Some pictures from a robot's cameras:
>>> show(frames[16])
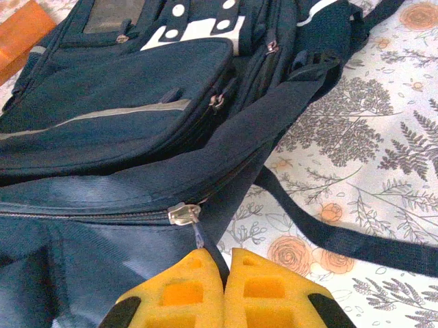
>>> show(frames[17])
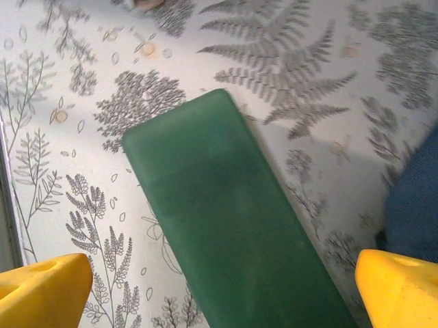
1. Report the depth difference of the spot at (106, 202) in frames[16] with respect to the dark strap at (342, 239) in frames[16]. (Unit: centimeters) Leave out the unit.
-12.9
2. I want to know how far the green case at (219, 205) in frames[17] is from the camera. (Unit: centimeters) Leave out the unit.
15.2
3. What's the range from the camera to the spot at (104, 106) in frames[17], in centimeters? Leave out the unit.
17.2
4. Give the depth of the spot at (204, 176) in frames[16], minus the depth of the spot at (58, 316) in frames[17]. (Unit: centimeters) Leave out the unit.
3.5
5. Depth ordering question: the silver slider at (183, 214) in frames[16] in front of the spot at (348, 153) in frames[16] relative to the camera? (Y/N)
Y
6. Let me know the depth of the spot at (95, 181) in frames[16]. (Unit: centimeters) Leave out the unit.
10.6
